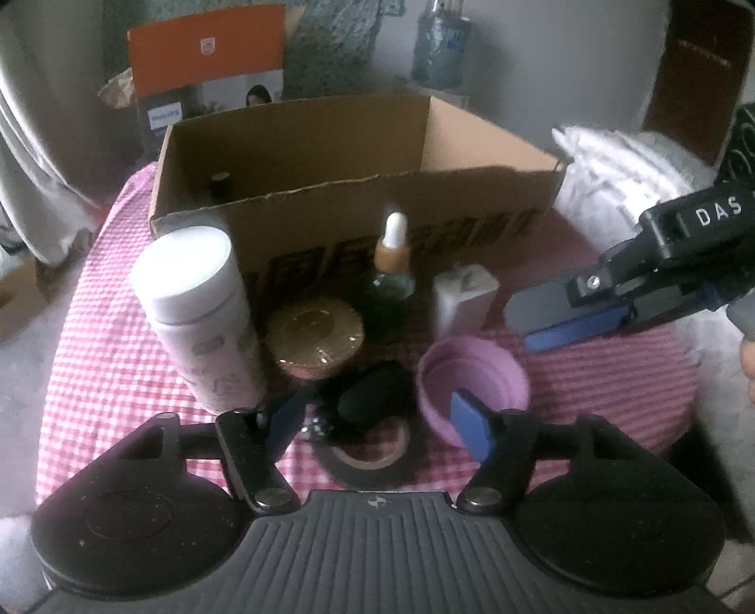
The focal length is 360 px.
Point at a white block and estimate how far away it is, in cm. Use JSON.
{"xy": [464, 298], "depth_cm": 21.6}
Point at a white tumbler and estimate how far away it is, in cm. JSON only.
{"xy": [203, 317], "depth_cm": 13.6}
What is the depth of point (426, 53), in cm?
126.9
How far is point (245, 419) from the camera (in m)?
0.10
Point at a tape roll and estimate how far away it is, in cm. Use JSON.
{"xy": [373, 458], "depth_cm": 17.7}
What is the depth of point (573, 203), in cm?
66.1
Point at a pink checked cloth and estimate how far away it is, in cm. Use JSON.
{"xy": [109, 340], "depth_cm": 21.9}
